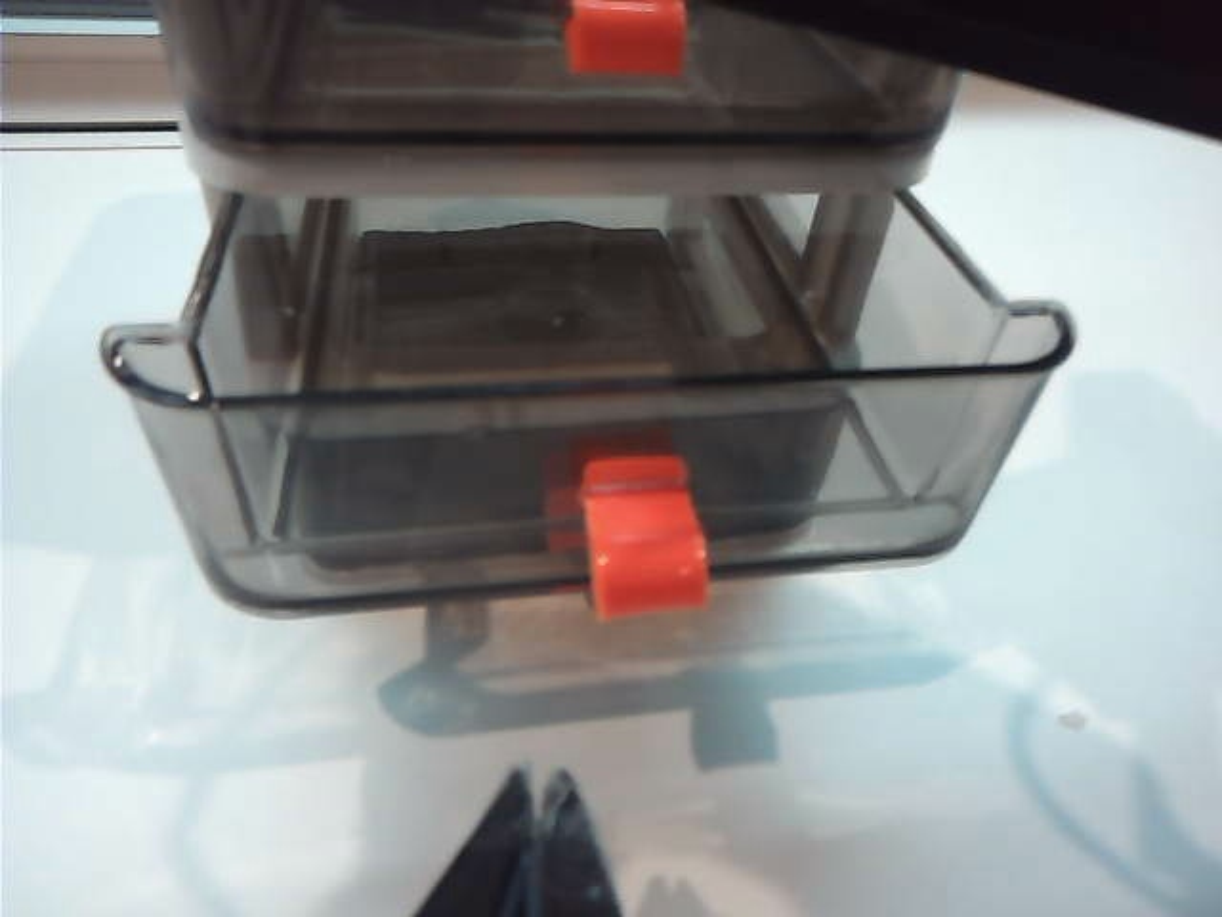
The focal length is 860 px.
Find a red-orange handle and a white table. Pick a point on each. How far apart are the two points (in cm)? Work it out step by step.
Red-orange handle: pixel (640, 545), depth ≈ 11.8 cm
White table: pixel (1108, 574), depth ≈ 23.9 cm
Difference across the image ≈ 13.2 cm
Depth difference = 23.9 − 11.8 = 12.1 cm
Total distance = √(difference across the image² + depth difference²) = √(13.2² + 12.1²) = 17.9 cm
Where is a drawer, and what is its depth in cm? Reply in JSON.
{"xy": [573, 172], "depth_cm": 14.2}
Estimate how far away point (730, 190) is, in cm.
14.9
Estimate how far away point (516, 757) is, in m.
0.18
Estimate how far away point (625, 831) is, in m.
0.17
